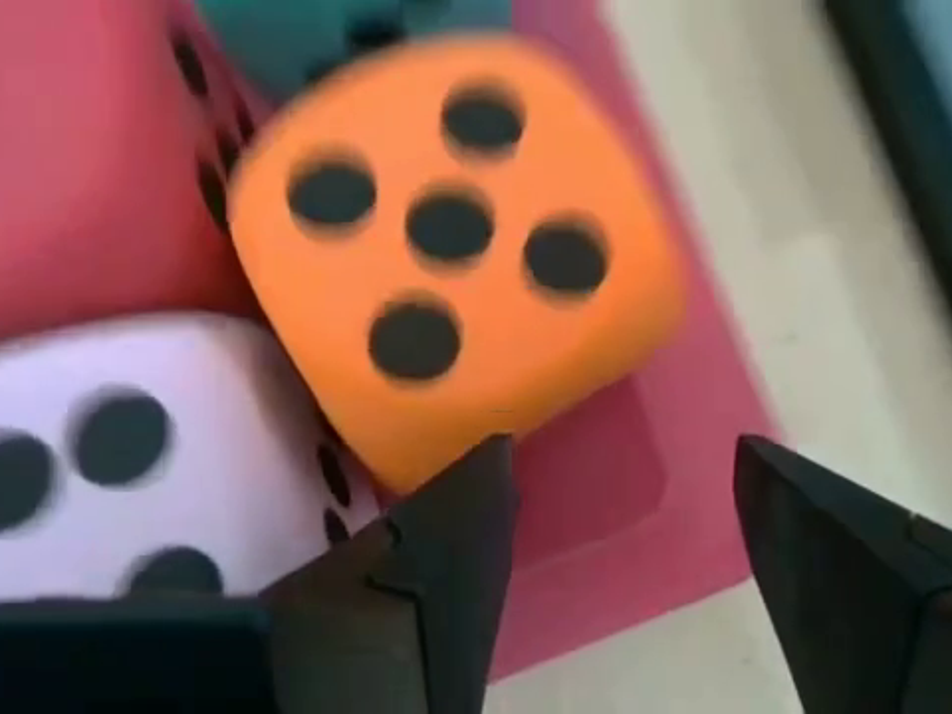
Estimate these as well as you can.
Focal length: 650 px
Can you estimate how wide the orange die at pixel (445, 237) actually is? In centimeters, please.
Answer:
Around 7.7cm, I'd say.
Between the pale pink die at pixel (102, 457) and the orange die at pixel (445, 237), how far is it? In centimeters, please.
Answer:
approx 7.1cm
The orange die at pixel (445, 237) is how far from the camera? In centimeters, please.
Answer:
Its depth is about 12.3cm.
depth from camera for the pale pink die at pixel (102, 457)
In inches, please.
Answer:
That's 4.3in.
